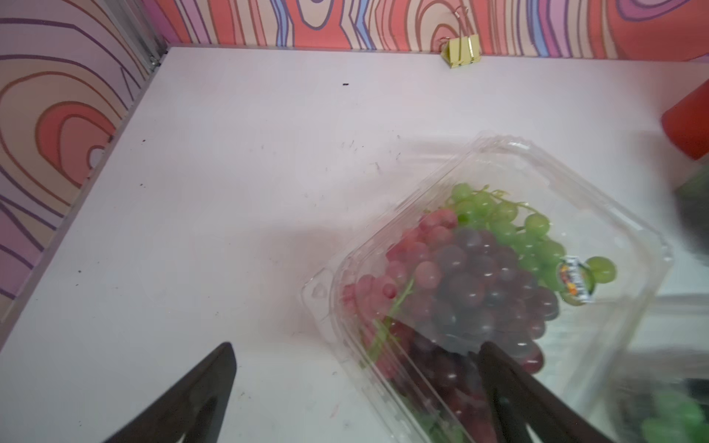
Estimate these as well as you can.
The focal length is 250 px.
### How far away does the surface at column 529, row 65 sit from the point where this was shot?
approximately 38 cm

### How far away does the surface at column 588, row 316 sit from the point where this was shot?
approximately 22 cm

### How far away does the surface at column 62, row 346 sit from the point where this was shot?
approximately 20 cm

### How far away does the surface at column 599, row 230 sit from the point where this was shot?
approximately 25 cm

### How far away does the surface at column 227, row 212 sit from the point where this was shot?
approximately 25 cm

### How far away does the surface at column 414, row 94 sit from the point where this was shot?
approximately 34 cm

